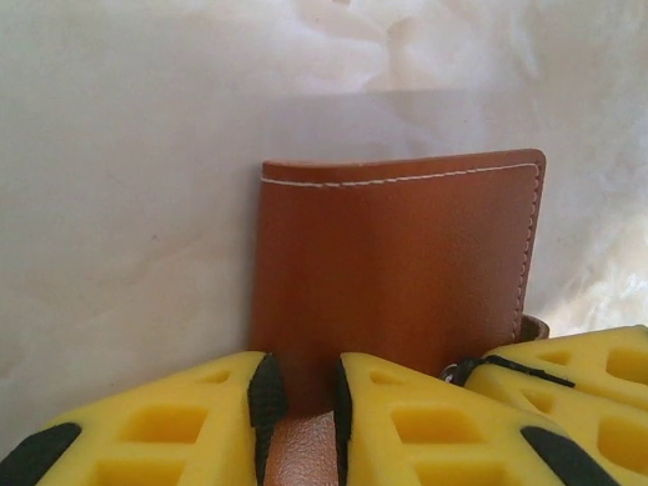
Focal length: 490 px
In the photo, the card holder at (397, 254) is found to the right of the gripper.
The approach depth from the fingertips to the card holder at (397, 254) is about 0.5in.
